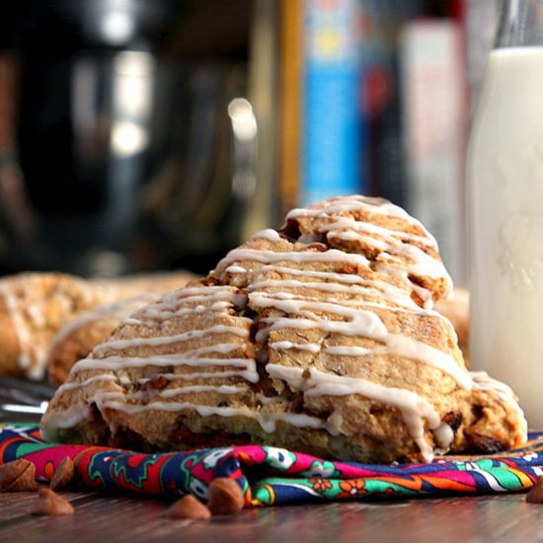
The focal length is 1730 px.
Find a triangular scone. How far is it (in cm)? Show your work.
Position in the image: (298, 350)
Opposite edges: (61, 386), (452, 335)
Size in the image = sqrt((452 - 61)^2 + (386 - 335)^2) = 394 px
Real size ≈ 9.2 cm
Depth = focal length * real size / size in the image = 1730 * 9.2 / 394 = 40.4 cm
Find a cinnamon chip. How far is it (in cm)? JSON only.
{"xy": [51, 504], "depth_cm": 36.1}
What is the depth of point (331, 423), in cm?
38.7
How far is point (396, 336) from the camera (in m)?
0.394
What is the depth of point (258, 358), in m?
0.400
